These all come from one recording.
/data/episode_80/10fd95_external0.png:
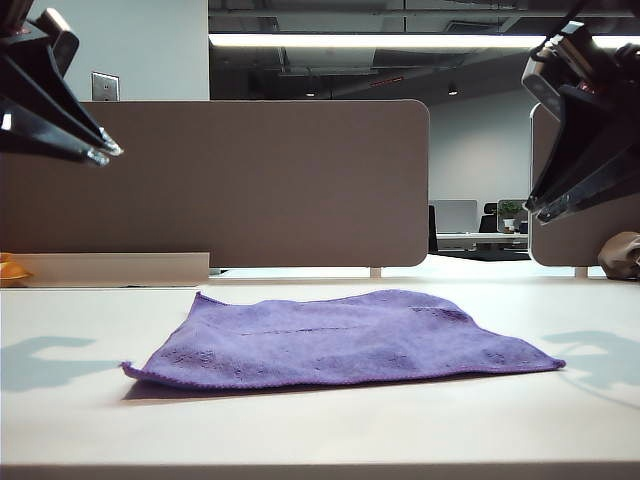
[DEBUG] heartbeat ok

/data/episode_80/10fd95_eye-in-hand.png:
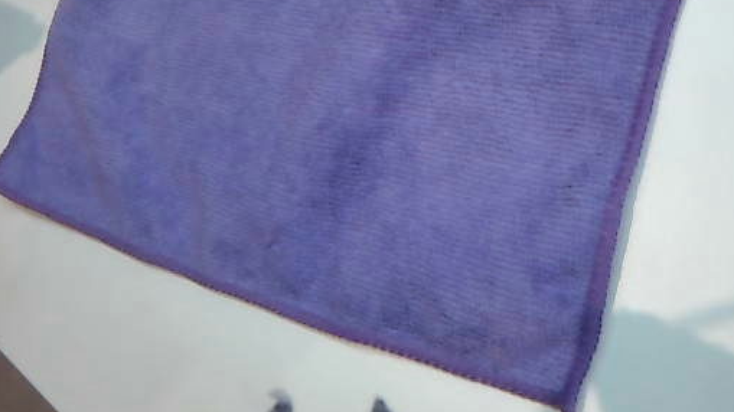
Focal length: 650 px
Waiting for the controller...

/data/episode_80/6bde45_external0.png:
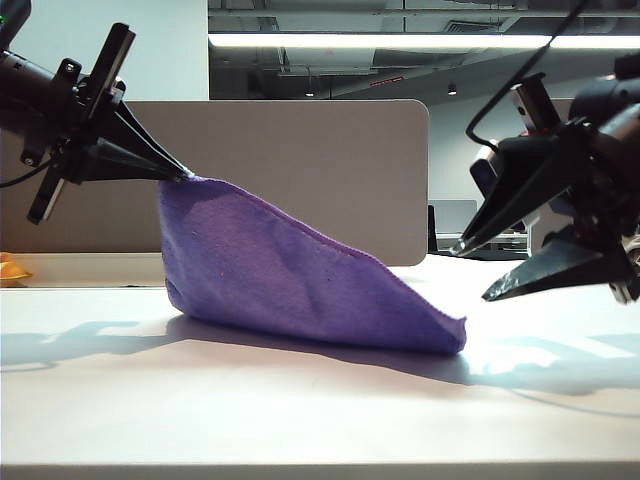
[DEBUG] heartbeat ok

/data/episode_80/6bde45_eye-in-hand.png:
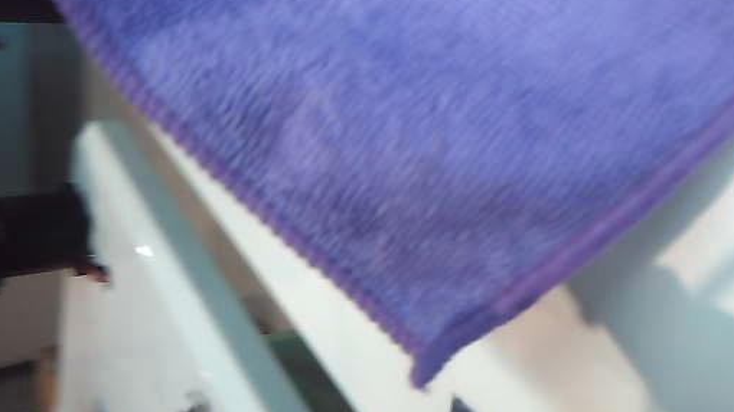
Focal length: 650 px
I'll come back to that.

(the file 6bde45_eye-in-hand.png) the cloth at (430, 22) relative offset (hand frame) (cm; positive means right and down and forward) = (2, -3, 7)
